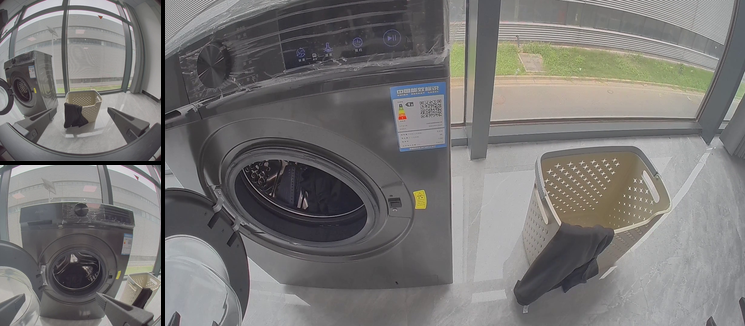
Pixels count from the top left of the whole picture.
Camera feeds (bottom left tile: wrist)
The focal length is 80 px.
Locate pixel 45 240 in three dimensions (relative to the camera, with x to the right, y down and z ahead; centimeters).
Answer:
(-16.2, -2.5, 32.3)

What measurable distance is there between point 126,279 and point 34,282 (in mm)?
1439

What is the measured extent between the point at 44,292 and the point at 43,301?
3.76 inches

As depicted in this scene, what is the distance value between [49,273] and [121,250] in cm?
40.4

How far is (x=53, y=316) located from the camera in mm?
419

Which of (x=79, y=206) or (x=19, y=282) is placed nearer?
(x=19, y=282)

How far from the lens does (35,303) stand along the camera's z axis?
0.192 metres

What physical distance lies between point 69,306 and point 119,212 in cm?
63.7

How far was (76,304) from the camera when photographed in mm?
421

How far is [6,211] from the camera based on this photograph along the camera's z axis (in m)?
0.747

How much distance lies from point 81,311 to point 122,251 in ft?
1.609

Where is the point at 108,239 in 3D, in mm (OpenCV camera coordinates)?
(133, -32, 370)

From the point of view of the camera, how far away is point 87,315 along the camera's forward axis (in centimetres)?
45.6

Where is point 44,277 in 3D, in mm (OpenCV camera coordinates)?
(-193, 181, 359)

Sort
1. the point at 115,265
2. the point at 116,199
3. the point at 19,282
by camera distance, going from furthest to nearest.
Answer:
the point at 116,199 > the point at 115,265 > the point at 19,282

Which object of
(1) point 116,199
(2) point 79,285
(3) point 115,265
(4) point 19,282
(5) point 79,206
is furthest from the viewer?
(1) point 116,199

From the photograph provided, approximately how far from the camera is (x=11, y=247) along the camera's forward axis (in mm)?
176

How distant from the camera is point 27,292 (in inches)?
7.38

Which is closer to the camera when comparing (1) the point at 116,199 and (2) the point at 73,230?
(2) the point at 73,230

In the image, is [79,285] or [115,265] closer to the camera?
[115,265]

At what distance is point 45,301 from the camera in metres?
0.382

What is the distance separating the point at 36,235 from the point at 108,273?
43.2cm

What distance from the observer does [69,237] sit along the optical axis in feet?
1.133
